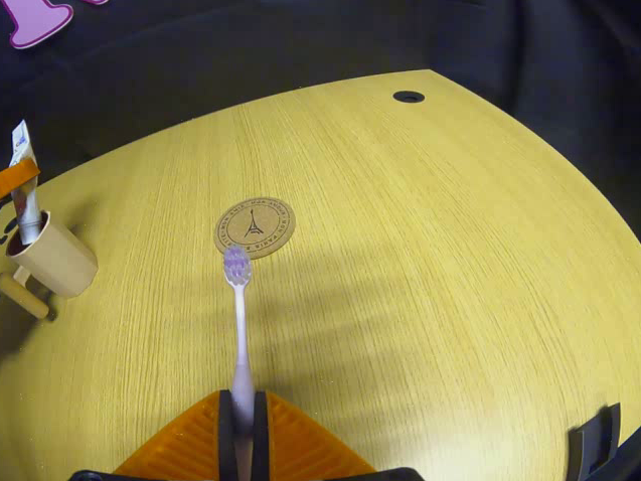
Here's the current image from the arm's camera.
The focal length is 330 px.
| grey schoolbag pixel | No grey schoolbag in this image. |
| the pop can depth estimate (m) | Can't see any pop can. |
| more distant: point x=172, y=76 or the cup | point x=172, y=76 |
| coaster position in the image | x=255, y=226 |
